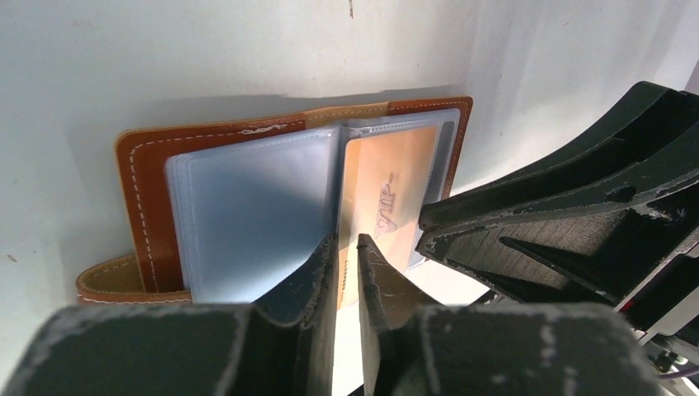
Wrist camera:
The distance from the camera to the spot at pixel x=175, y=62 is 9.9 centimetres.
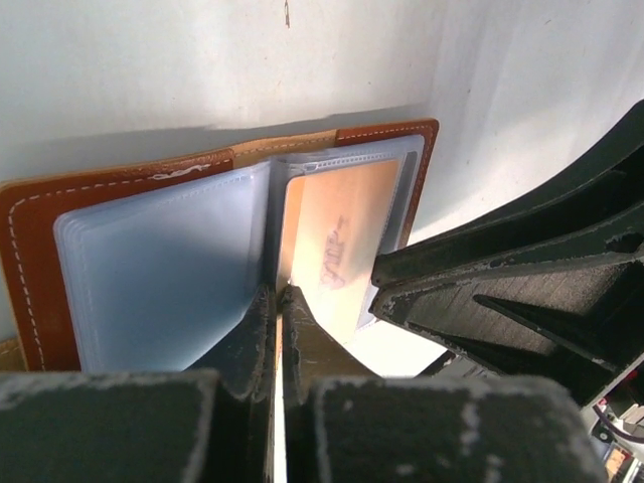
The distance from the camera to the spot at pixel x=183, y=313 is 12.1 centimetres.
